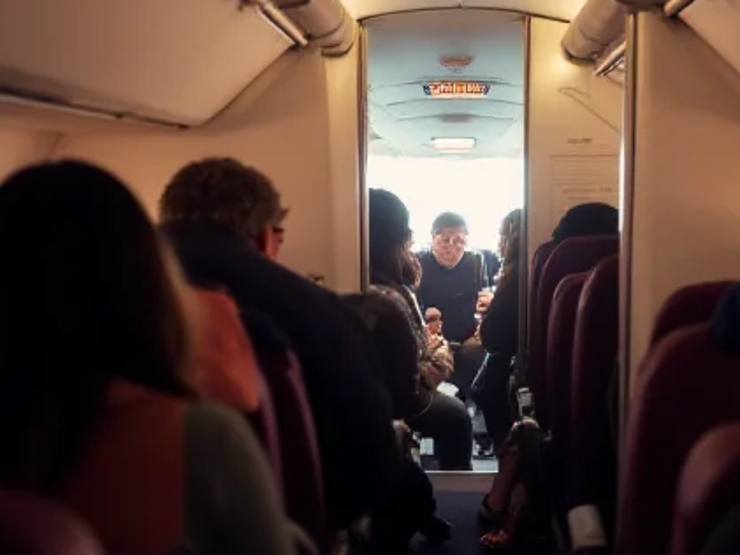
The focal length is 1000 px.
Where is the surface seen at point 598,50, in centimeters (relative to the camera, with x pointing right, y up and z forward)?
(143, 142, 612)

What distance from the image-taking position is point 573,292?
437 centimetres

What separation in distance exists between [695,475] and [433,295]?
6.87m

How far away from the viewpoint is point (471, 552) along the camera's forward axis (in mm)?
5269

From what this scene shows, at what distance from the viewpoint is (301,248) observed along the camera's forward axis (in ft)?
20.5

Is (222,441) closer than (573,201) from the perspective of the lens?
Yes

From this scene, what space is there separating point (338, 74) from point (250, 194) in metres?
3.58

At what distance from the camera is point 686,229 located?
4.57 metres

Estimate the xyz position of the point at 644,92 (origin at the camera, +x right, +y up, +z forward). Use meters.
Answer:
(1.29, 0.87, 4.60)

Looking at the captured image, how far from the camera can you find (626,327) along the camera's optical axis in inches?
145

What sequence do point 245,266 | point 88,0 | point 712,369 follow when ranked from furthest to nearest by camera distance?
point 88,0, point 245,266, point 712,369

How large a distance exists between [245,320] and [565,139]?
497 cm

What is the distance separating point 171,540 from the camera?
58.5 inches

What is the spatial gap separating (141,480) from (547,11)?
5.62m

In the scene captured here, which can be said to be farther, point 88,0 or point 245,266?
point 88,0

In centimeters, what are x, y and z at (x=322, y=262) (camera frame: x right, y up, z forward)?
(-29, 9, 626)

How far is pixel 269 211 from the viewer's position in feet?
9.79

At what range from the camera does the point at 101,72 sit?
3.87 meters

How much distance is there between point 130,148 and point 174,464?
4.79 m

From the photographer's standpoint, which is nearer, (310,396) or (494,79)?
(310,396)

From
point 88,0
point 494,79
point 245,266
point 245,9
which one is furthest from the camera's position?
point 494,79

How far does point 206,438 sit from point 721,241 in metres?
3.62

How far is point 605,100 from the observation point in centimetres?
687
